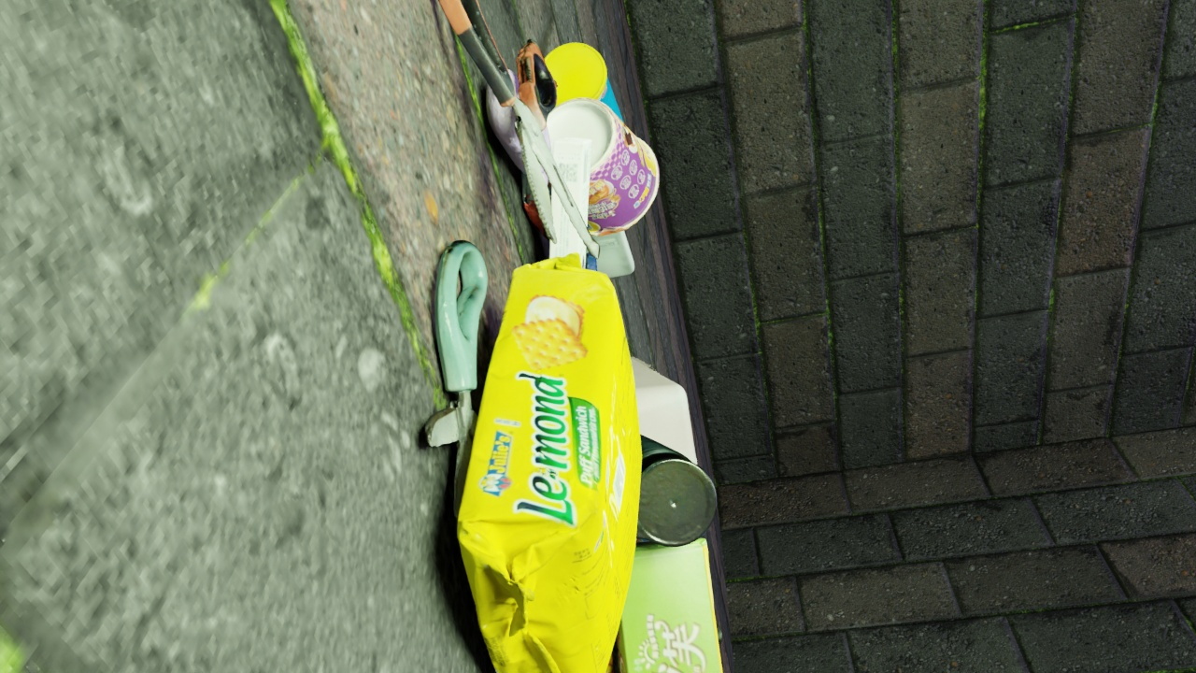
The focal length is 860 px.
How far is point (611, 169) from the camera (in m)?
0.764
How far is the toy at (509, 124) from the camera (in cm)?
65.3
